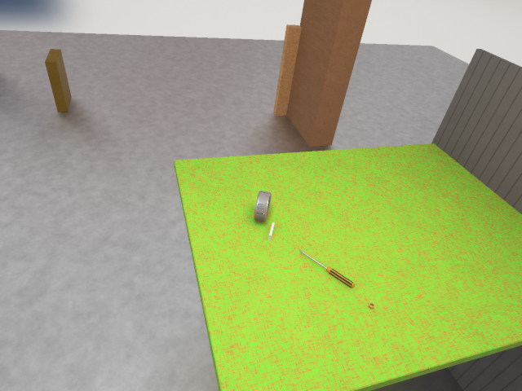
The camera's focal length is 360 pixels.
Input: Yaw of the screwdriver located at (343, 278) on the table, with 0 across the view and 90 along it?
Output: 40°
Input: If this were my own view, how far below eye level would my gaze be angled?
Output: 38°
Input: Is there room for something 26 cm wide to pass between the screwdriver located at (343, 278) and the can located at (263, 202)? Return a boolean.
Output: false
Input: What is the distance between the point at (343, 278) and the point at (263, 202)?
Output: 28 cm
